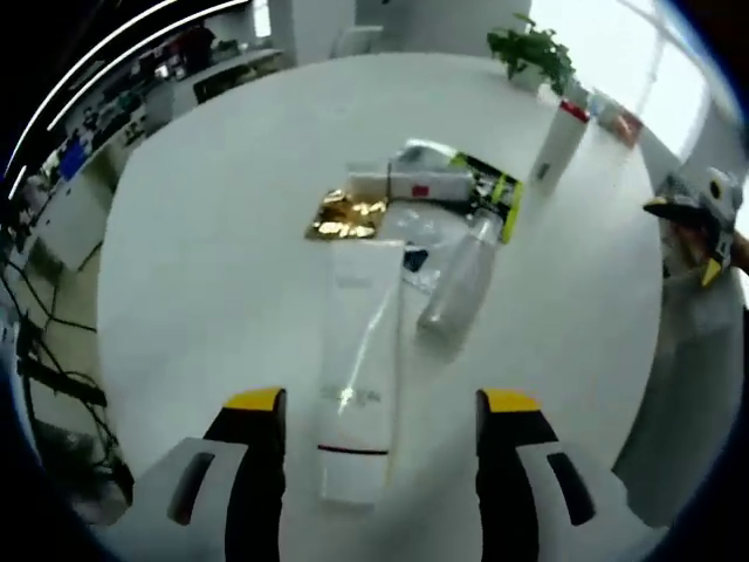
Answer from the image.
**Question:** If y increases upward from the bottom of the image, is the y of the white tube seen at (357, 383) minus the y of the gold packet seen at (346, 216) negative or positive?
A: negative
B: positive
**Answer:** A

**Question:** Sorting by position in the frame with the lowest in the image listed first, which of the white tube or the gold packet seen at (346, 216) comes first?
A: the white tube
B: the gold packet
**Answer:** A

